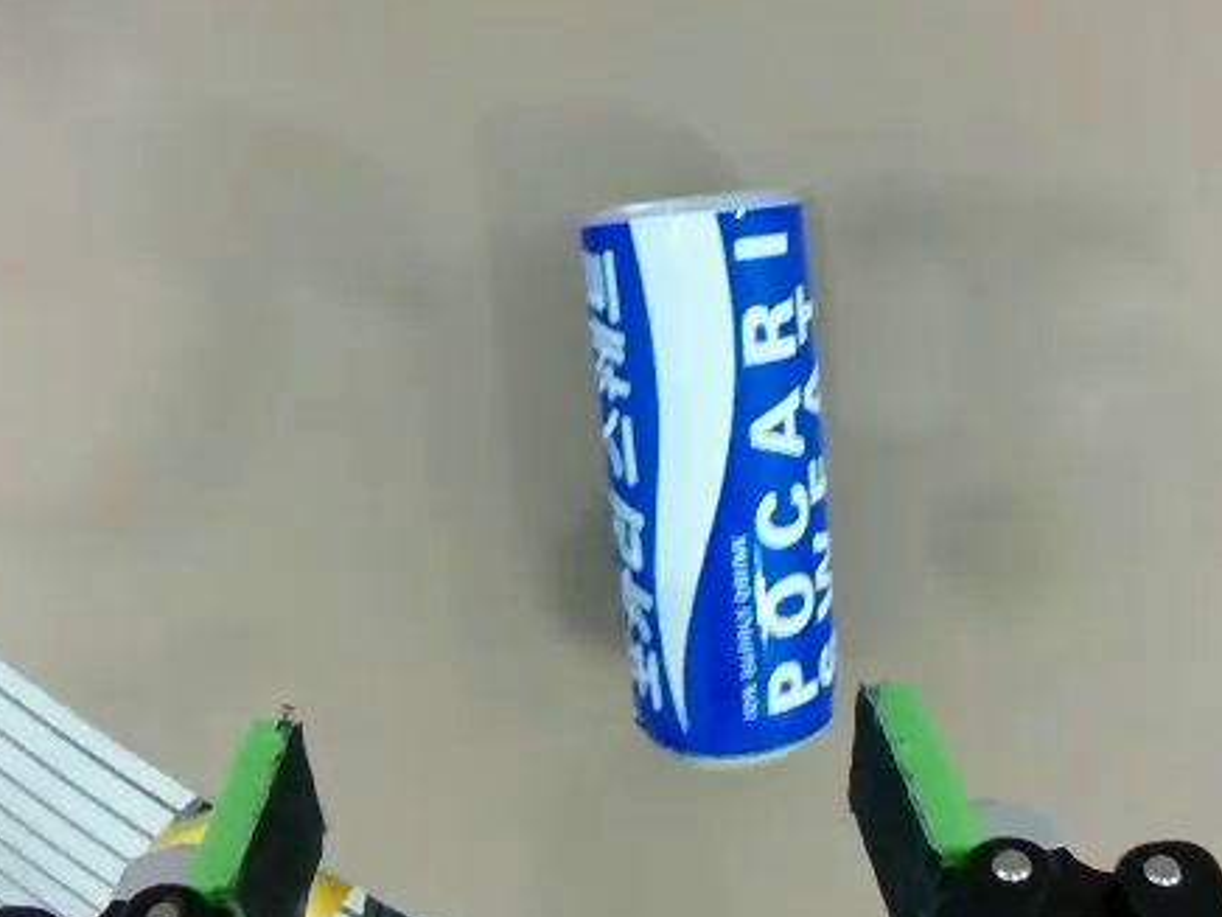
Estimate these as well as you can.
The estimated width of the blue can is 5 centimetres.
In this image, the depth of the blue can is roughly 22 centimetres.
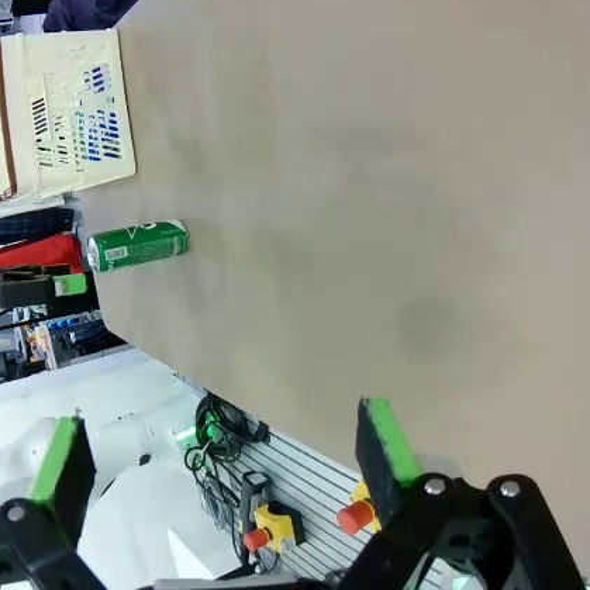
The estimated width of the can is 5 centimetres.
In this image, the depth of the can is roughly 65 centimetres.
